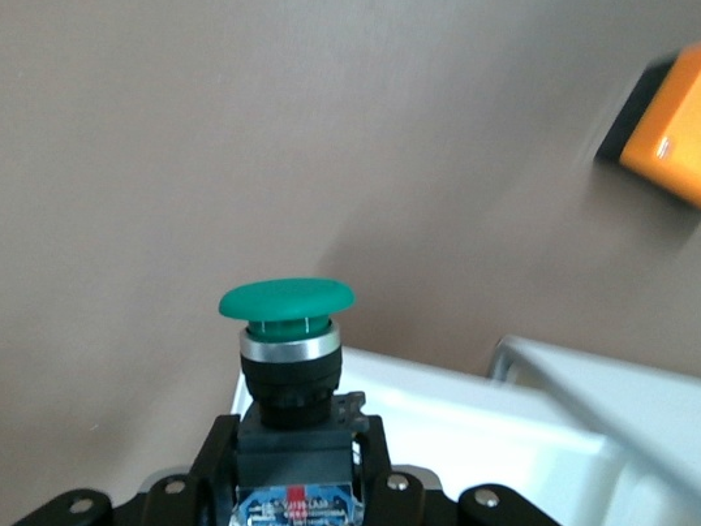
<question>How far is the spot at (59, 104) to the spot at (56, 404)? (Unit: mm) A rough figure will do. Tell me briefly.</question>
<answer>Best guess: 210 mm.</answer>
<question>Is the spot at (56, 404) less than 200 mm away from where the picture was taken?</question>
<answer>No.</answer>
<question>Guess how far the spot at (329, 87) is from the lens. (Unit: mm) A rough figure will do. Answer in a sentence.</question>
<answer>It's 331 mm away.</answer>
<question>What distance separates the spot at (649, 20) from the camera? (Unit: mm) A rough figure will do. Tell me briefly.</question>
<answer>Around 334 mm.</answer>
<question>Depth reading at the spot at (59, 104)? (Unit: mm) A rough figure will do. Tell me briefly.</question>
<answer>About 323 mm.</answer>
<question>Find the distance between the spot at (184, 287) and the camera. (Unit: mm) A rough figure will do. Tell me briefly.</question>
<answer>Depth: 347 mm.</answer>
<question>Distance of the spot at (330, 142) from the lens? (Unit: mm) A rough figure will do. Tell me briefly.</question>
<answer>Somewhere near 337 mm.</answer>
